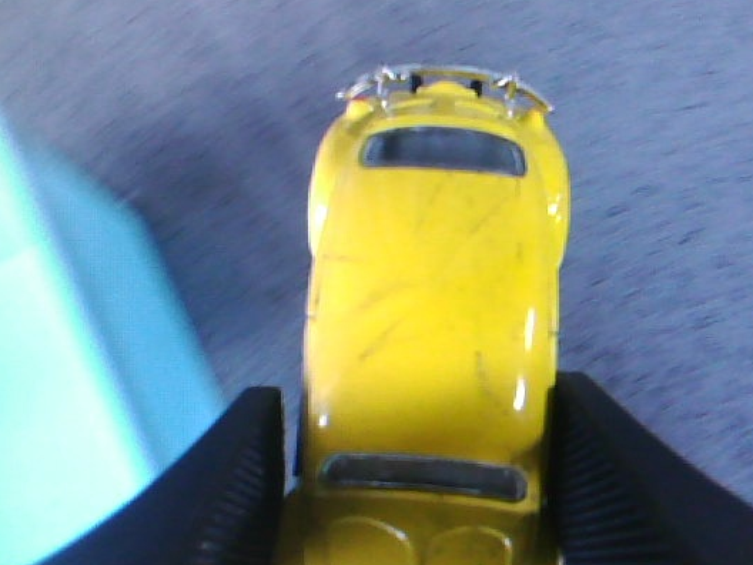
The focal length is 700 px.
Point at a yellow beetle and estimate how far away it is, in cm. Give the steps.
Location: (439, 190)
Opposite edges: (305, 341), (556, 344)
Apparent size = sqrt((556 - 305)^2 + (344 - 341)^2) = 251 px
Actual size ≈ 3.8 cm
Depth = focal length * actual size / apparent size = 700 * 3.8 / 251 = 10.6 cm
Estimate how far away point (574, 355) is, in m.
0.280
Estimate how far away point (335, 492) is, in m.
0.098
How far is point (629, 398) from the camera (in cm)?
27.5
